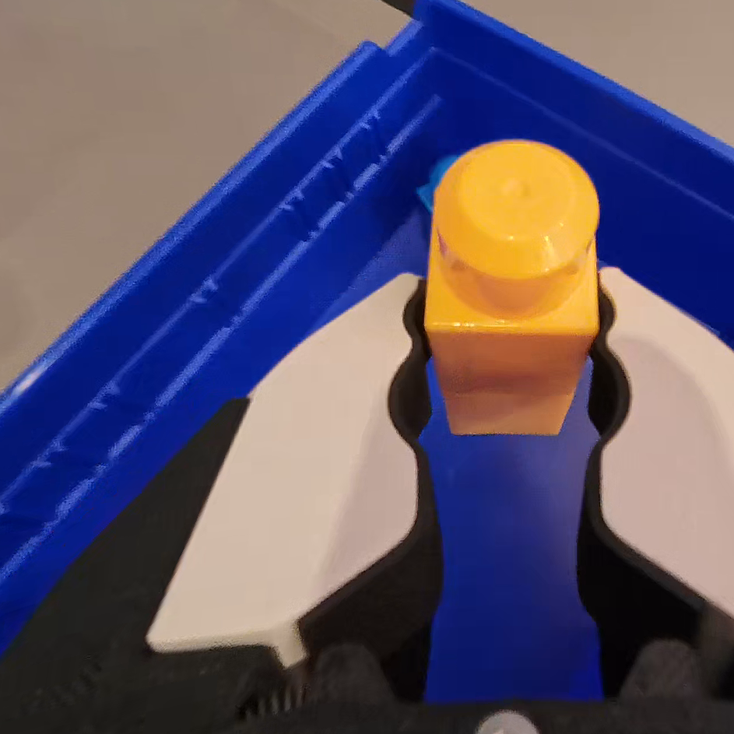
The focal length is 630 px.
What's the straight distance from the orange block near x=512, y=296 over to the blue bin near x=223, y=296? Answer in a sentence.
Between the orange block near x=512, y=296 and the blue bin near x=223, y=296, the distance is 16.8 cm.
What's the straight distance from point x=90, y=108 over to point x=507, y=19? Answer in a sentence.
Between point x=90, y=108 and point x=507, y=19, the distance is 23.9 cm.
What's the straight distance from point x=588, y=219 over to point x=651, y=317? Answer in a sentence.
Between point x=588, y=219 and point x=651, y=317, the distance is 2.3 cm.
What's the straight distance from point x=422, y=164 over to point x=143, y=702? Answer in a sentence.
Between point x=422, y=164 and point x=143, y=702, the distance is 27.2 cm.
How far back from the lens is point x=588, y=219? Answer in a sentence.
The distance from the camera to point x=588, y=219 is 9.4 cm.
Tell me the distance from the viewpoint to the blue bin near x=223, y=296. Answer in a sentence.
The depth of the blue bin near x=223, y=296 is 25.0 cm.
